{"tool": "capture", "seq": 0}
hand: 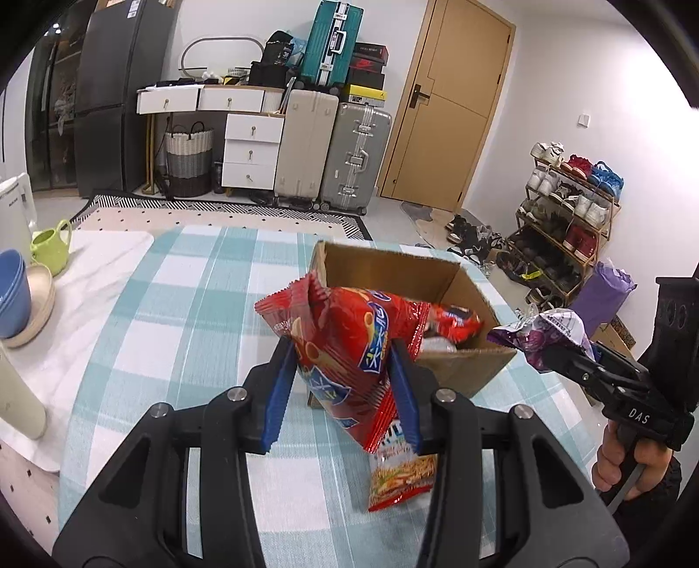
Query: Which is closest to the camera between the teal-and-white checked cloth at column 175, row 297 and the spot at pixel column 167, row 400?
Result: the spot at pixel column 167, row 400
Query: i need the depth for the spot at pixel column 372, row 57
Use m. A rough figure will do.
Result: 1.7 m
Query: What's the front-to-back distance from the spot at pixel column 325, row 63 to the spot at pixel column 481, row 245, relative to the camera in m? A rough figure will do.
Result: 0.8 m
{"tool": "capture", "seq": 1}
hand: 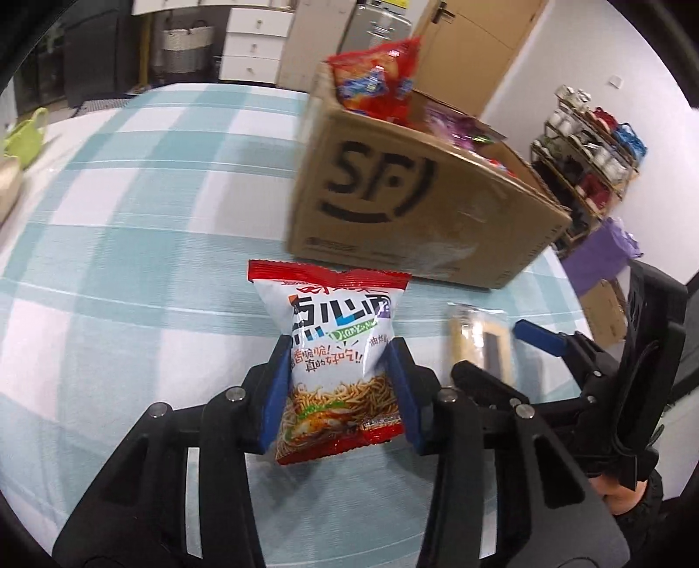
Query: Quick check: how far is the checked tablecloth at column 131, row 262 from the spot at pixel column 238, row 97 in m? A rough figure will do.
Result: 0.4 m
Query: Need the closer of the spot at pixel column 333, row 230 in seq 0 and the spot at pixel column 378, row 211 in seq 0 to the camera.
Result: the spot at pixel column 333, row 230 in seq 0
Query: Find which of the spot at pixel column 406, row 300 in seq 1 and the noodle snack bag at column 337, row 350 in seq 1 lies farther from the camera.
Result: the spot at pixel column 406, row 300 in seq 1
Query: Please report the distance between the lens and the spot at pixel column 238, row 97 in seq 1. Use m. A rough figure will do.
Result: 0.4 m
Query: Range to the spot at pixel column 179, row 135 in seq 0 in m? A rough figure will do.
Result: 1.5 m
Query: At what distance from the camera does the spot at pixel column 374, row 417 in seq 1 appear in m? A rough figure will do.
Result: 0.1 m
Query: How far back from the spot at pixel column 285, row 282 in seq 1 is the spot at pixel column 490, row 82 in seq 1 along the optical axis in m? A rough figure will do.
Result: 2.2 m
